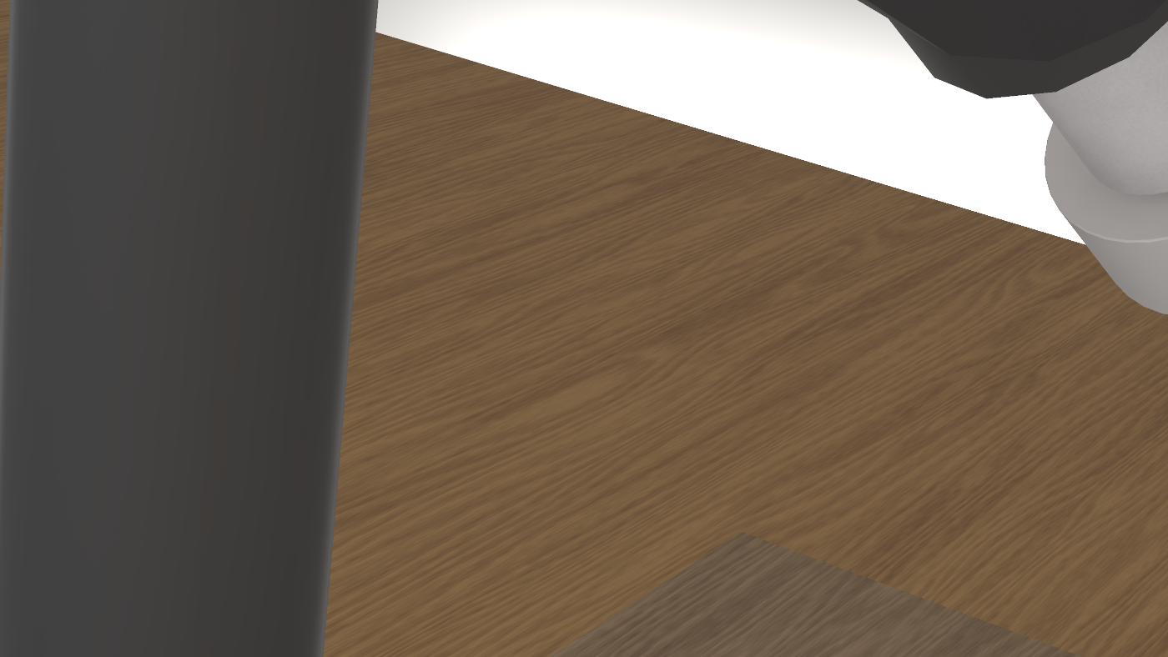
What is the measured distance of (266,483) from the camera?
23.81 inches

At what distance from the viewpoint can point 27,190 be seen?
23.08 inches

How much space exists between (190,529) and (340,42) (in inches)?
4.47

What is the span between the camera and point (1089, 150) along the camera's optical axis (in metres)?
0.650

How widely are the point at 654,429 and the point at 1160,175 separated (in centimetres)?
308.6

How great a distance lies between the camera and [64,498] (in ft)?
1.970

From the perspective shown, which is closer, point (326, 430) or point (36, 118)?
point (36, 118)

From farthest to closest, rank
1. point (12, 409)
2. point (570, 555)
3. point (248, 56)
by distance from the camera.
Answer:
1. point (570, 555)
2. point (12, 409)
3. point (248, 56)

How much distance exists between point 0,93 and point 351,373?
1325 millimetres

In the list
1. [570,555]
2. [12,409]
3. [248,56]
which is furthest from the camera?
[570,555]

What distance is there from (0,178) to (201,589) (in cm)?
381.1

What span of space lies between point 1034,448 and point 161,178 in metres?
3.423

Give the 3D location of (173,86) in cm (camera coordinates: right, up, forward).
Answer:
(-8.6, 5.1, 56.3)

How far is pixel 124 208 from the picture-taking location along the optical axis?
0.573 metres

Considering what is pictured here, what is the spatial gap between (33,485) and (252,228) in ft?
0.269

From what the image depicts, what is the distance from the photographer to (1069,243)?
4959 mm

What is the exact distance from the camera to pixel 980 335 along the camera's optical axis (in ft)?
14.306

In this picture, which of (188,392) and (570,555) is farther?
(570,555)

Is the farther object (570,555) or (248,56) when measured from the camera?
(570,555)

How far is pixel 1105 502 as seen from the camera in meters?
3.747

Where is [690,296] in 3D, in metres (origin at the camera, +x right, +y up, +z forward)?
(0.170, 0.051, 4.309)

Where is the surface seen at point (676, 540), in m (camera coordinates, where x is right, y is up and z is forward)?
(0.116, -0.267, 3.380)

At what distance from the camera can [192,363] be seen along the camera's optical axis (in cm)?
58.6
